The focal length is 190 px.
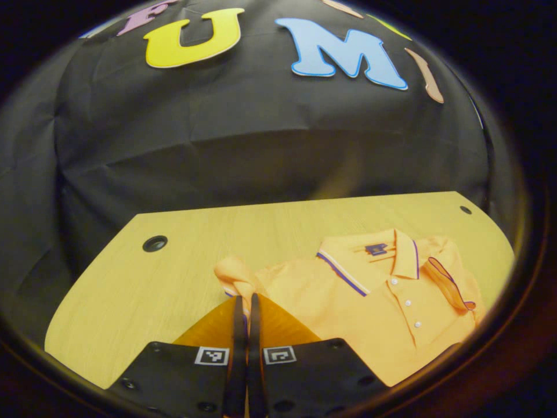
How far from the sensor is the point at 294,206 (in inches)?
17.19

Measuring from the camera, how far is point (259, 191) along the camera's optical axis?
1.527 ft

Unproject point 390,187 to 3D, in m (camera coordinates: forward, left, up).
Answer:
(0.489, -0.346, 0.074)

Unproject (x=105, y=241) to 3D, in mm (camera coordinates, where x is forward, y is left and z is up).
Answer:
(502, 701, -152)

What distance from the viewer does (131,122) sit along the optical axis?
342mm

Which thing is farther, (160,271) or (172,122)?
(172,122)

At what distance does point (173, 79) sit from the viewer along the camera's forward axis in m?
0.311

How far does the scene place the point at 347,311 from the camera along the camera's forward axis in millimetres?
176

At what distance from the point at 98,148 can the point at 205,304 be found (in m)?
0.619

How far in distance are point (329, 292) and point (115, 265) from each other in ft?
1.204

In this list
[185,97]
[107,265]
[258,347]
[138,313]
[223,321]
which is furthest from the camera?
[185,97]

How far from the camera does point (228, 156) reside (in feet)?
1.378

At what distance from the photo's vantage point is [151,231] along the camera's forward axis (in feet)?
1.122

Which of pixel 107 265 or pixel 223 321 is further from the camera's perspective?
pixel 107 265

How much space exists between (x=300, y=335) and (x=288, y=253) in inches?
8.24

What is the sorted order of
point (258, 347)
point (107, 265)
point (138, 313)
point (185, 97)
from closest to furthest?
point (258, 347) → point (138, 313) → point (107, 265) → point (185, 97)

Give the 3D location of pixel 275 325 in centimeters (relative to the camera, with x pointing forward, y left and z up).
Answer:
(9.0, -0.2, -7.8)

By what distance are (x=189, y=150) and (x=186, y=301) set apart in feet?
1.267

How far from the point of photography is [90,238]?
0.484m

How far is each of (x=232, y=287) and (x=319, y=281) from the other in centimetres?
11.8

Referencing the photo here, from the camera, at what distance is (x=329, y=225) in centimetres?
35.9

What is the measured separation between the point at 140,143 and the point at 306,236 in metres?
0.500
